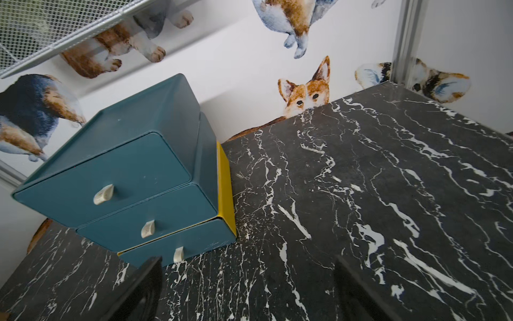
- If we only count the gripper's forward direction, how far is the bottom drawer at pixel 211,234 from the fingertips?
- 0.151 m
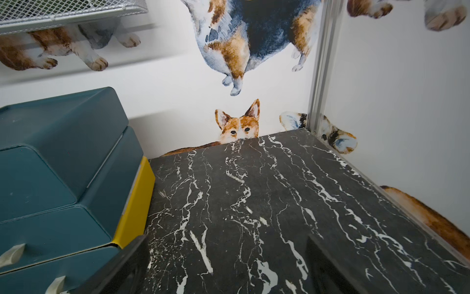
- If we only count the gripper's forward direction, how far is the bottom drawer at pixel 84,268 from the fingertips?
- 0.076 m
